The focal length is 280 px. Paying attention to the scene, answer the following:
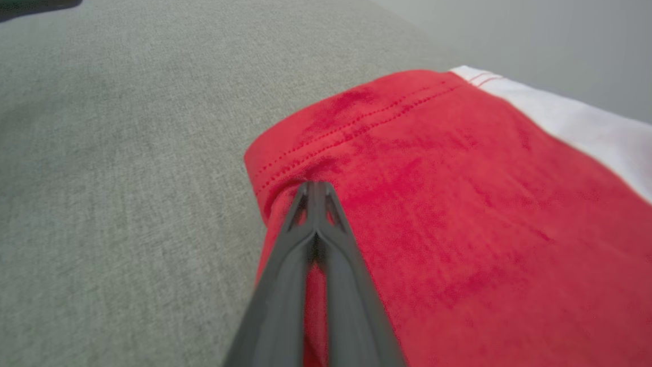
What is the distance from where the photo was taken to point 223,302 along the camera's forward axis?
0.09 m

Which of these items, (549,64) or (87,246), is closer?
(87,246)

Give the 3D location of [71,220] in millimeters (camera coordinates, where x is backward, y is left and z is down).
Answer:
(-105, 102, 15)

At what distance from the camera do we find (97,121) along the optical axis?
13.6 cm

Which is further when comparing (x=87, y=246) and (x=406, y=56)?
(x=406, y=56)

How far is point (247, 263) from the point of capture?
0.340ft

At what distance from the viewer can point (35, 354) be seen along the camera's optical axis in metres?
0.08

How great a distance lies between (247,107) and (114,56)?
103 millimetres

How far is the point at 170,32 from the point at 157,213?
16.3cm

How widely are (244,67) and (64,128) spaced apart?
0.350ft

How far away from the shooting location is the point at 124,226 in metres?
0.11

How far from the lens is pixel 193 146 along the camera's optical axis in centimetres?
13.4

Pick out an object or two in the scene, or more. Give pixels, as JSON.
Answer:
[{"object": "red cloth", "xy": [466, 211]}]

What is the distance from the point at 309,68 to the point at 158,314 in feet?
0.56

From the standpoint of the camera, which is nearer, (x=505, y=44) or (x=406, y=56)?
(x=406, y=56)

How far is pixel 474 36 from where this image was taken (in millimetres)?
517

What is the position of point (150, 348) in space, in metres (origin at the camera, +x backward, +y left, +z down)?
(-0.084, 0.054, 0.051)

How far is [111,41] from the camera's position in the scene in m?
0.18
